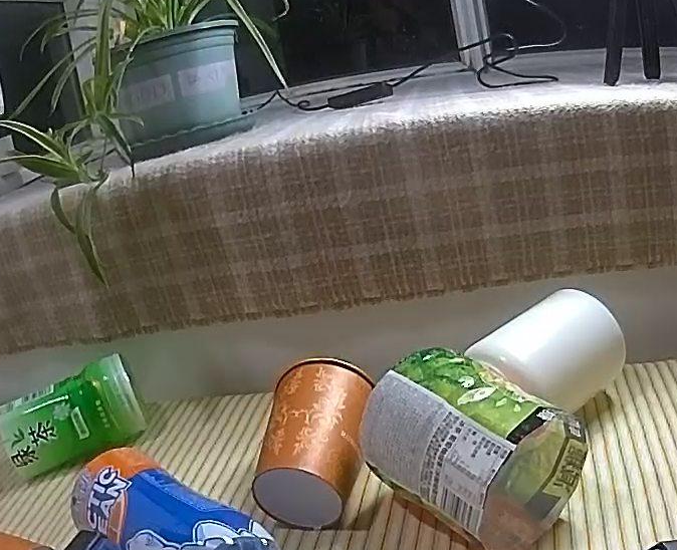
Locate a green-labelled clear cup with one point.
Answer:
(476, 450)

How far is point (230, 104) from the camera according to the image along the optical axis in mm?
602

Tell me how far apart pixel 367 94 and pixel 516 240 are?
0.263 m

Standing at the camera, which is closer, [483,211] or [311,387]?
[311,387]

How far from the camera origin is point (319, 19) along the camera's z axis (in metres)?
1.162

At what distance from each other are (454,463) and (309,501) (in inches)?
3.76

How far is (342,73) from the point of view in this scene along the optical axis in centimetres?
119.3

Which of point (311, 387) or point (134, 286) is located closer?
point (311, 387)

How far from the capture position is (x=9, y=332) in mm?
534

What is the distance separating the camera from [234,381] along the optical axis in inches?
20.33

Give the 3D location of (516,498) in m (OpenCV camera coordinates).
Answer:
(0.082, 0.102, 0.263)

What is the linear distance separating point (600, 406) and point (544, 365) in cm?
7.8

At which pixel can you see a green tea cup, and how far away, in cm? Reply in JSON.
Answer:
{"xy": [69, 420], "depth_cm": 42.8}

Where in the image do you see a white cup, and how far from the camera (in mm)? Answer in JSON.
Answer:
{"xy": [551, 347], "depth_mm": 351}

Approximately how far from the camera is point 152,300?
0.500 meters

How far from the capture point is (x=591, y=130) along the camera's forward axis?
0.398 metres

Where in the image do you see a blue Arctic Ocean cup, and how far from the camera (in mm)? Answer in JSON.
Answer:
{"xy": [180, 543], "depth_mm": 251}

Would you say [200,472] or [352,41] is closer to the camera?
[200,472]

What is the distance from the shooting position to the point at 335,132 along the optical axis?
43.4 cm

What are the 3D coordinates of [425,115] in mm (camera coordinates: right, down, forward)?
(60, -113, 425)

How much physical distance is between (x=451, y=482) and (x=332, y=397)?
4.08 inches
